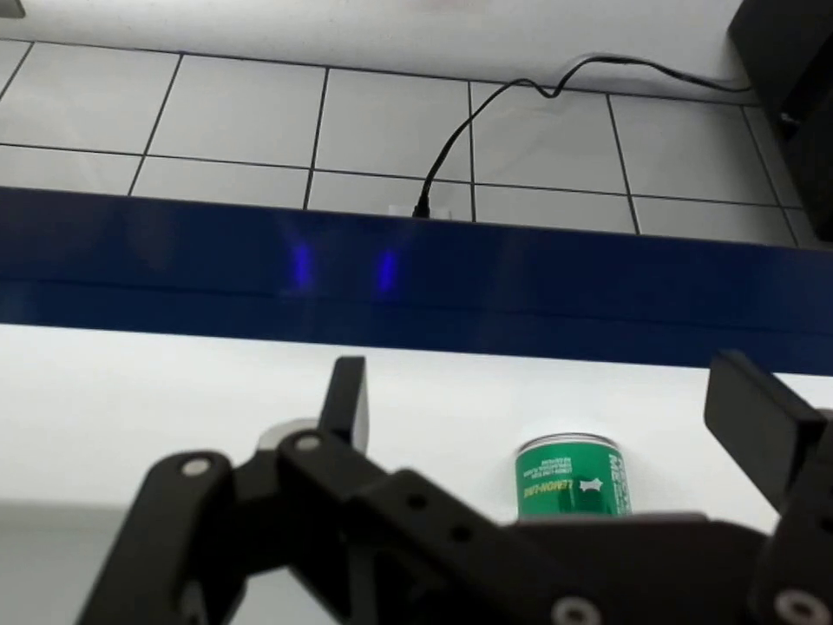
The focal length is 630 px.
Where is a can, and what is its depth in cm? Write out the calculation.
Pixel: (570, 477)
Edge pixels: (515, 477), (626, 473)
Size in pixels = sqrt((626 - 515)**2 + (477 - 473)**2) = 111 px
True size ~ 5.8 cm
Depth = focal length * true size / size in pixels = 630 * 5.8 / 111 = 32.9 cm
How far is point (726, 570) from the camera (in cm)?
8.5
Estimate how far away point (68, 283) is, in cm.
26.5
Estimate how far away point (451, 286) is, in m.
0.283
